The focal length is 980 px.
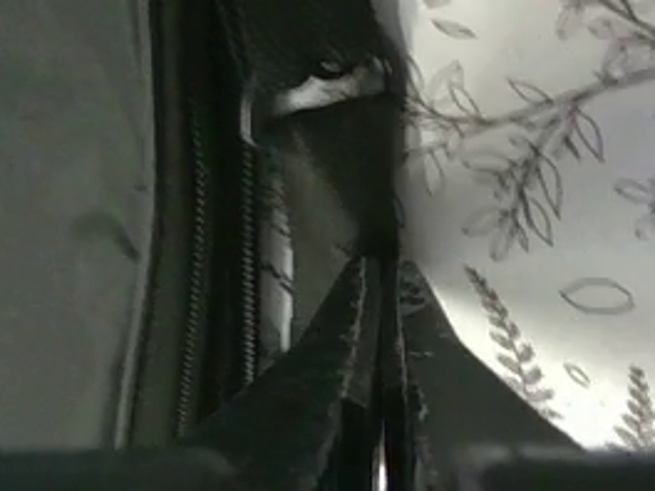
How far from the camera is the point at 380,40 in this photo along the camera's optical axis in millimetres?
135

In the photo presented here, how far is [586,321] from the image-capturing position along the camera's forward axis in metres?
0.140

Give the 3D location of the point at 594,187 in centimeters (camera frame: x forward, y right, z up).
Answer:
(12.9, 3.6, 0.8)

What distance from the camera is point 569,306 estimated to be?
14.1cm

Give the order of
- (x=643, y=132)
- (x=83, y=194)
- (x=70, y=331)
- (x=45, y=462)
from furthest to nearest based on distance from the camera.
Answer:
(x=70, y=331), (x=83, y=194), (x=643, y=132), (x=45, y=462)

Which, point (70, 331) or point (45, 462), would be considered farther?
point (70, 331)

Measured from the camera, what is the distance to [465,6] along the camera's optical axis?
4.97 inches

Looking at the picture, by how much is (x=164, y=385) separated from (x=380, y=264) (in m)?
0.042

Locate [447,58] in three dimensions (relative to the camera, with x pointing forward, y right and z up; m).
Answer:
(0.132, 0.017, 0.026)

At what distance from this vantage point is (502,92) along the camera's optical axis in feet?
0.426

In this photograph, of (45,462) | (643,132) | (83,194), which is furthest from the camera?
(83,194)

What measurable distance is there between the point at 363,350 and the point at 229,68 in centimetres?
4.9

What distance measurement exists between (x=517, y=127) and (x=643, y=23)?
24 mm

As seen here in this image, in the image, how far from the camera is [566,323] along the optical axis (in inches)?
5.61

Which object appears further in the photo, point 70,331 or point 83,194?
point 70,331

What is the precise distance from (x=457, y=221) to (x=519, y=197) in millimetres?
12

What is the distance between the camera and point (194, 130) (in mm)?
133

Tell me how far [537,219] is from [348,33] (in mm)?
37

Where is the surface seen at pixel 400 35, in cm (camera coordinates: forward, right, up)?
(13.5, 1.0, 3.0)

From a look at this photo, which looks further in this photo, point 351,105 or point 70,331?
point 70,331

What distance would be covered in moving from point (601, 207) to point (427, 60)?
0.103 feet

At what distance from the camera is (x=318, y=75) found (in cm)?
12.9

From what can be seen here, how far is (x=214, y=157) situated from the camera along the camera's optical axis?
0.138 m
